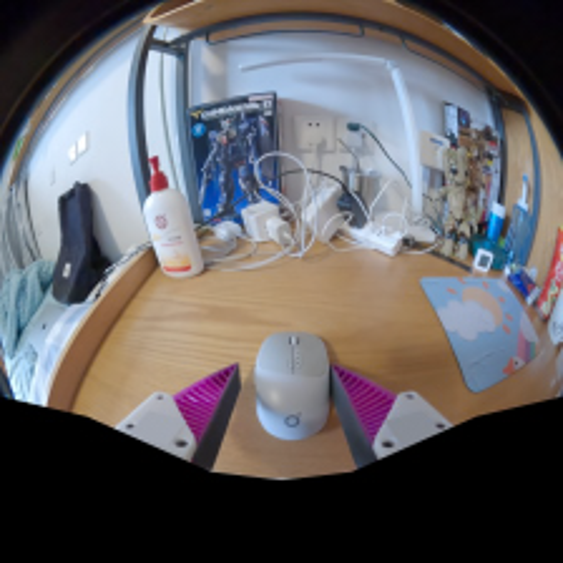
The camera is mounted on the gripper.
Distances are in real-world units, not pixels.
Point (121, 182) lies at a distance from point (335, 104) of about 0.645 meters.
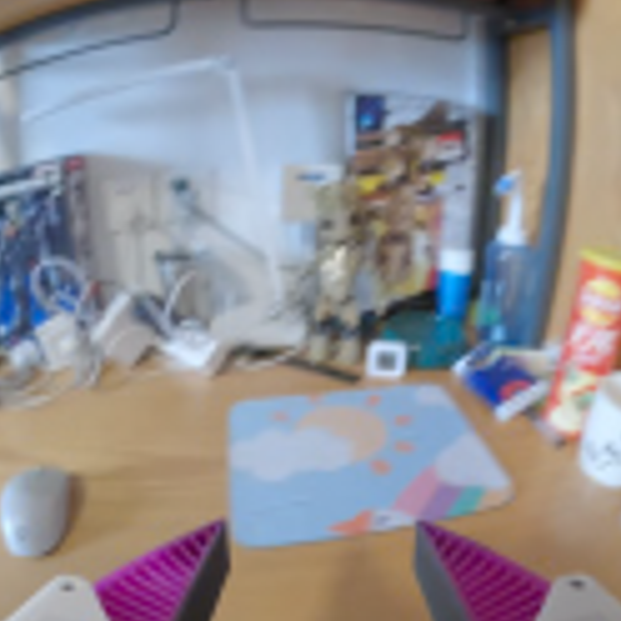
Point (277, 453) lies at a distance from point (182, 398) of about 0.161 meters.
